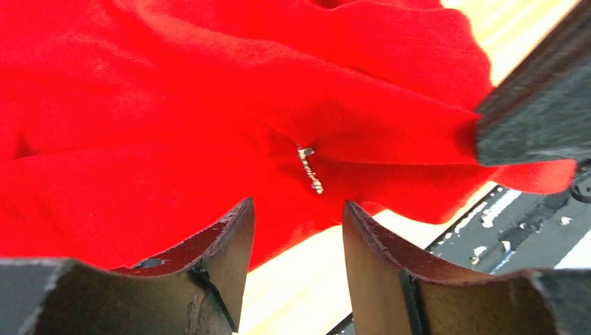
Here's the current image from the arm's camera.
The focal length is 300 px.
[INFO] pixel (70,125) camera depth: 17.5 cm
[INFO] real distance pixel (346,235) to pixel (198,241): 6.6 cm
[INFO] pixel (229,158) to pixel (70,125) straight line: 9.3 cm
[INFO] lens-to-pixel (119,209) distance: 18.3 cm
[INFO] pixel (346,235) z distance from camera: 13.3 cm
